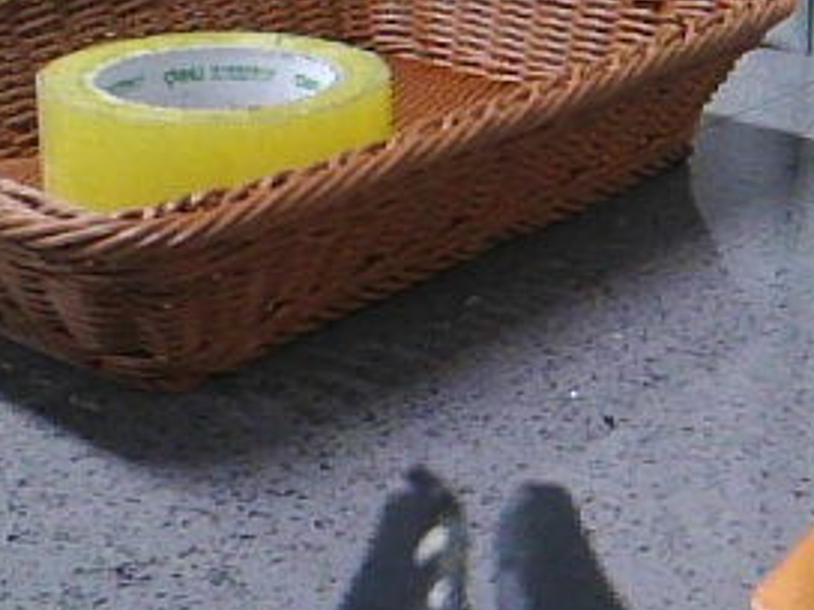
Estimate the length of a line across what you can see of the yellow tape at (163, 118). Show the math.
Real span: about 10.6 cm
Edges: (39, 138), (387, 80)
Apparent span = sqrt((387 - 39)^2 + (138 - 80)^2) = 353 px
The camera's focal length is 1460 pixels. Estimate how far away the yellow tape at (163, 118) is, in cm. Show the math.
Depth = focal length * real span / apparent span = 1460 * 10.6 / 353 = 43.8 cm
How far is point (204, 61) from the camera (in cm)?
49.8
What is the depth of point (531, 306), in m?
0.453
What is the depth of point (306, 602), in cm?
31.2
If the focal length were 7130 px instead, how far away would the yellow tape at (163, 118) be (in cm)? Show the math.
Depth = focal length * real span / apparent span = 7130 * 10.6 / 353 = 214.1 cm
